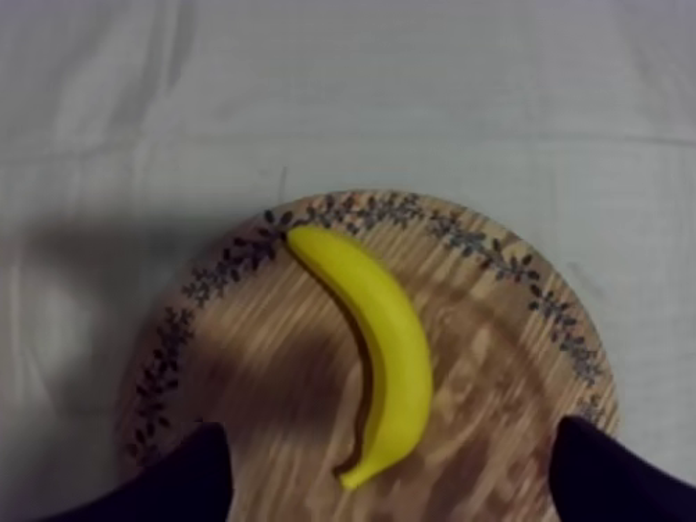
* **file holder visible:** False.
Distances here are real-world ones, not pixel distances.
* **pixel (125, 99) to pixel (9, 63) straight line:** 11.8 centimeters.
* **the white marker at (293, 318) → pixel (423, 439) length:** Not in frame.
